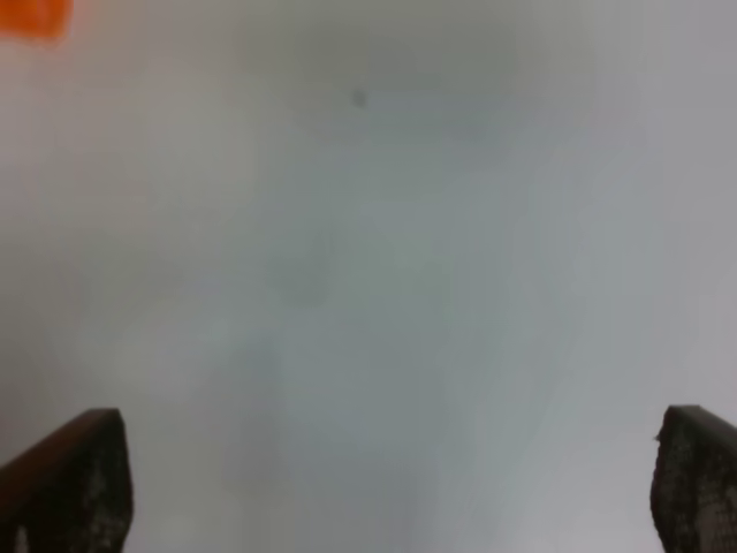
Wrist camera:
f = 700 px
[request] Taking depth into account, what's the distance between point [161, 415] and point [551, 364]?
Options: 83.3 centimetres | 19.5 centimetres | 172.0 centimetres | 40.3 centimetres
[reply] 19.5 centimetres
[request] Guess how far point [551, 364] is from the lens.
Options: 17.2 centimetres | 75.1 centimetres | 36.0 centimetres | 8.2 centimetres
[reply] 36.0 centimetres
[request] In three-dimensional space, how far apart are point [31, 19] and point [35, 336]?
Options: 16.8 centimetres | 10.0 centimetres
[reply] 16.8 centimetres
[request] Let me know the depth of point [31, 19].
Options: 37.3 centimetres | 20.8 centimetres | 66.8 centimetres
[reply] 37.3 centimetres
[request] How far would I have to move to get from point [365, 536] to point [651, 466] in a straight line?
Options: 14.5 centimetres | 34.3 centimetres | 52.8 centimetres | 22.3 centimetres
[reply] 14.5 centimetres
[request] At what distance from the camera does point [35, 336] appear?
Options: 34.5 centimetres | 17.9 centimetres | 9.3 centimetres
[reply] 34.5 centimetres
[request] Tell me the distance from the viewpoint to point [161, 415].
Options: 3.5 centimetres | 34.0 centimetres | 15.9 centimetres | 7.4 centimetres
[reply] 34.0 centimetres
